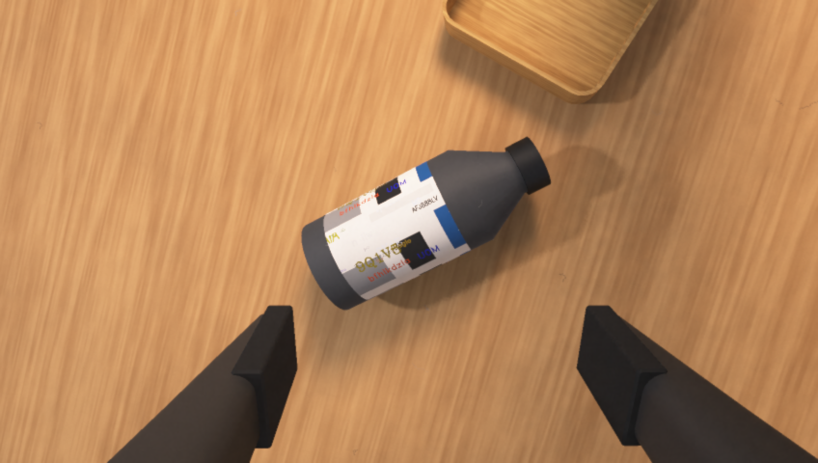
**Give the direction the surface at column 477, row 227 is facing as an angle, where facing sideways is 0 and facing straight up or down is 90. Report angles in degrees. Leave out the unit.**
51

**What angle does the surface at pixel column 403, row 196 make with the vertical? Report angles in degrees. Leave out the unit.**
60

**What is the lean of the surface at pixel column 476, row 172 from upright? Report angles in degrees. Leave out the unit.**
55

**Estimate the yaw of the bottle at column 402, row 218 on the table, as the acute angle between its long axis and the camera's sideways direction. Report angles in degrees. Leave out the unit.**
27

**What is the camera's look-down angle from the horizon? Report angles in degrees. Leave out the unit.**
81

